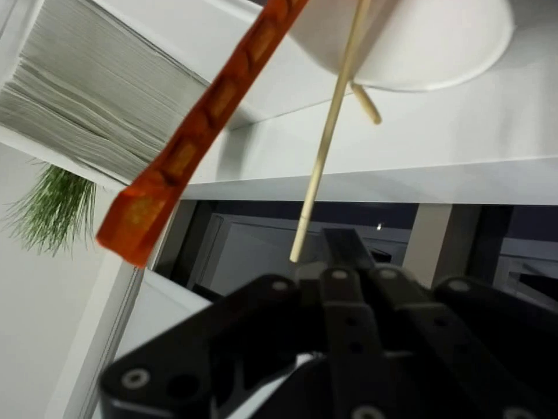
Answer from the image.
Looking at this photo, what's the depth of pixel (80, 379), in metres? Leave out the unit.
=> 1.217
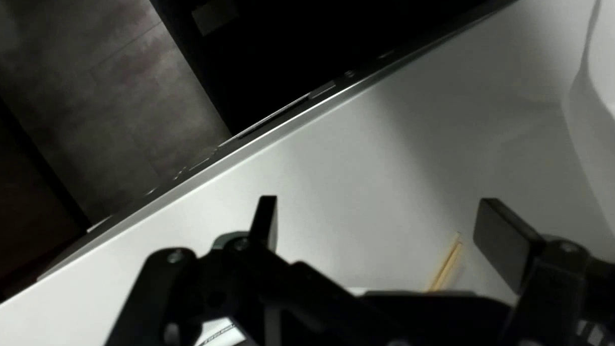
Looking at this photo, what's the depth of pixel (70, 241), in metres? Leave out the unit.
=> 1.142
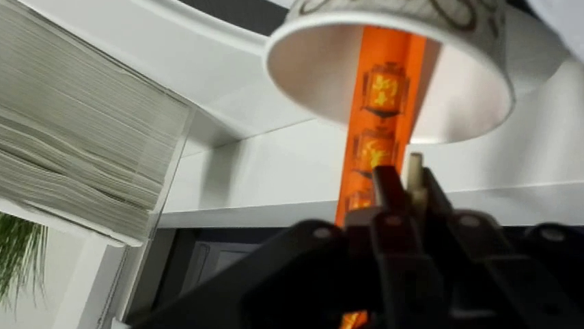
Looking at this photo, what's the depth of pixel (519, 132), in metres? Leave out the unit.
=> 0.342
